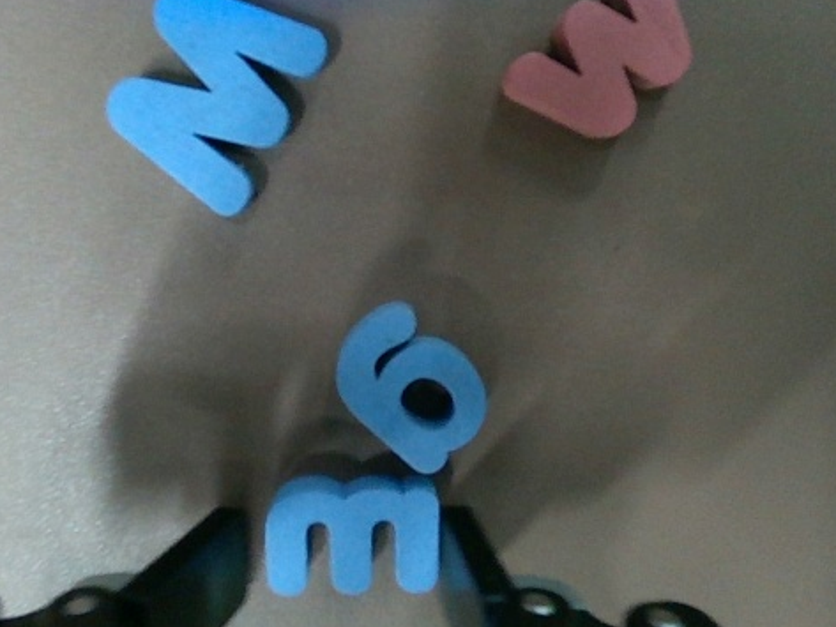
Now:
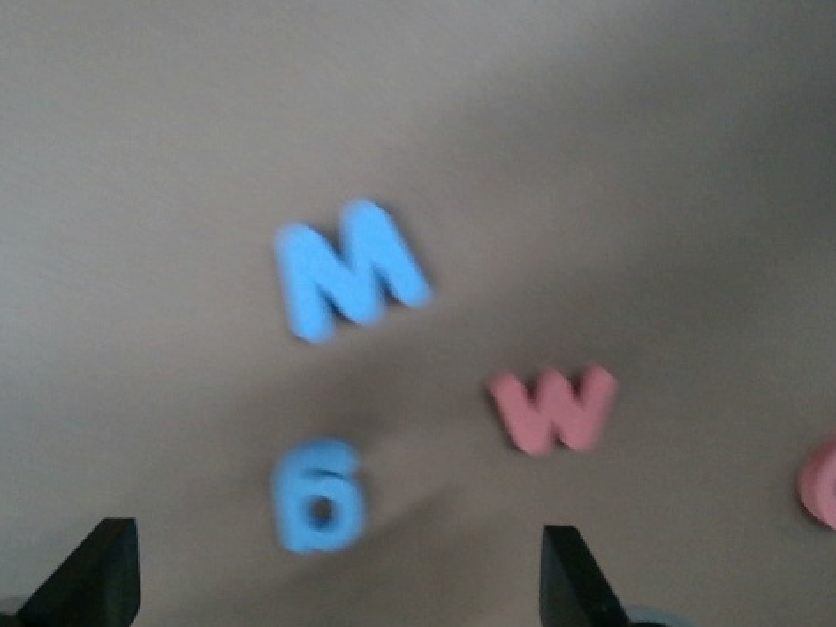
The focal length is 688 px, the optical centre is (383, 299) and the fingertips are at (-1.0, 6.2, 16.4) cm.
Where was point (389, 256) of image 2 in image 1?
[242, 31]
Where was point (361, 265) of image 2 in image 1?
[216, 71]
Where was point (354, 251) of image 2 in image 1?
[196, 61]
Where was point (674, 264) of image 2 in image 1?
out of view
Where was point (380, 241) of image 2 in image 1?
[214, 20]
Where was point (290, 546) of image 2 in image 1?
[420, 471]
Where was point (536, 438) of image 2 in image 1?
[609, 111]
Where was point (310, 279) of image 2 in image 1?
[180, 138]
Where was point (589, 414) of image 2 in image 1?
[654, 20]
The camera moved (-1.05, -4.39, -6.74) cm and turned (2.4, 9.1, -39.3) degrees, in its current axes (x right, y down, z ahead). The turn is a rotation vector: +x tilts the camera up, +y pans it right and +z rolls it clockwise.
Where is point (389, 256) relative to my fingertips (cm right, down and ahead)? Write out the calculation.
In image 1: (242, 31)
Lens distortion: small
Corrected for the turn = (242, 31) rotated by (-2.4, -9.1, 39.3) degrees = (333, -9)
Shift in y = -9 − 256 = -265 px
Pixels from centre = -9 − 299 = -308 px
Depth = (focal length × move down − pixels from centre × move ahead) / shift = (688 × (-4.39) − (-308) × (-6.74)) / (-265) = (-3020.32 − 2075.92) / (-265) = -5096.24 / (-265) = 19.2 cm
Right of the camera = (x − centre x) × depth / focal length = (389 − 383) × 19.2 / 688 = 0.2 cm
Down from the camera = (y − centre y) × depth / focal length = (256 − 299) × 19.2 / 688 = -1.2 cm
From the fingertips = (right, down, depth) − fingertips = (0.2, -1.2, 19.2) − (-1.0, 6.2, 16.4) = (1.2, -7.4, 2.8) cm
Between the fingers? no
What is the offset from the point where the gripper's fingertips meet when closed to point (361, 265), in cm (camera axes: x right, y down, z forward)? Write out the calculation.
In image 1: (216, 71)
Lens distortion: small
Corrected for the turn = (216, 71) rotated by (-2.4, -9.1, 39.3) degrees = (287, 3)
Shift in y = 3 − 265 = -262 px
Pixels from centre = 3 − 299 = -296 px
Depth = (focal length × move down − pixels from centre × move ahead) / shift = (688 × (-4.39) − (-296) × (-6.74)) / (-262) = (-3020.32 − 1995.04) / (-262) = -5015.36 / (-262) = 19.1 cm
Right of the camera = (x − centre x) × depth / focal length = (361 − 383) × 19.1 / 688 = -0.6 cm
Down from the camera = (y − centre y) × depth / focal length = (265 − 299) × 19.1 / 688 = -0.9 cm
From the fingertips = (right, down, depth) − fingertips = (-0.6, -0.9, 19.1) − (-1.0, 6.2, 16.4) = (0.4, -7.1, 2.7) cm
Between the fingers? no
